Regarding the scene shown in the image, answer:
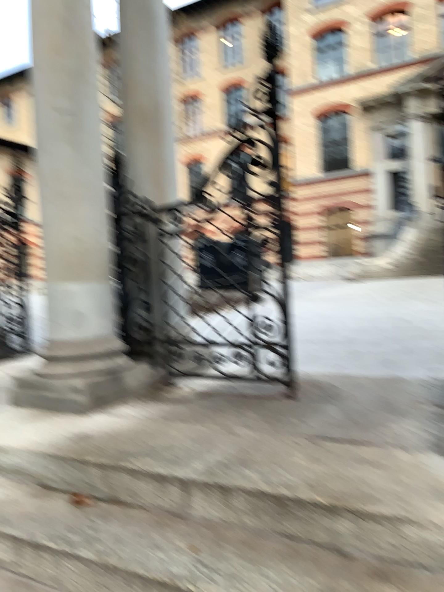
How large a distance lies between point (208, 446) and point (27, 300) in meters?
3.46

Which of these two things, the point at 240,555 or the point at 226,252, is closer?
the point at 240,555

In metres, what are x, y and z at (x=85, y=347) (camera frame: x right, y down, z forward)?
(-0.73, 0.31, 2.64)

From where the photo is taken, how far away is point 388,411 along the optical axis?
7.21 ft

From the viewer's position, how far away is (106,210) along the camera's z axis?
9.24 feet

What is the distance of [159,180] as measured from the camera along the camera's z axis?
3.32m

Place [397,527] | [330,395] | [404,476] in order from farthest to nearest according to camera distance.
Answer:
[330,395] → [404,476] → [397,527]

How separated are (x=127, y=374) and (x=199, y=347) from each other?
1.58 ft

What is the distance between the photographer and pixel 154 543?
4.82ft

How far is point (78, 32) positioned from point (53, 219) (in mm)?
1032

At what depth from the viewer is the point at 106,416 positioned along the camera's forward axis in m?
2.36

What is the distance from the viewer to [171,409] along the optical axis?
2.42 m

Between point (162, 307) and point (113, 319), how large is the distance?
1.78 ft

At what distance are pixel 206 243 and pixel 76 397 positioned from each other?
1.10 metres

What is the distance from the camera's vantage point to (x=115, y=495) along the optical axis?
1.77 meters

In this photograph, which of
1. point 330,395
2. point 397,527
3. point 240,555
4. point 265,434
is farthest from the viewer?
point 330,395

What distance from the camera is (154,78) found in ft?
10.9

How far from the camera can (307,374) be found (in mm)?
3074

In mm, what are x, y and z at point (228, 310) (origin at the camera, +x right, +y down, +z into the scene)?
(45, 116, 2797)

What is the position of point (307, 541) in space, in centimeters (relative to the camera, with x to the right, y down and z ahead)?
(25, 73, 143)

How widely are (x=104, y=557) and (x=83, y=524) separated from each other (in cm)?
20

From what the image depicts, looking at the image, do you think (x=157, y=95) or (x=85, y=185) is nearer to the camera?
(x=85, y=185)

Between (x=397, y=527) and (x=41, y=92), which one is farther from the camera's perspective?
(x=41, y=92)
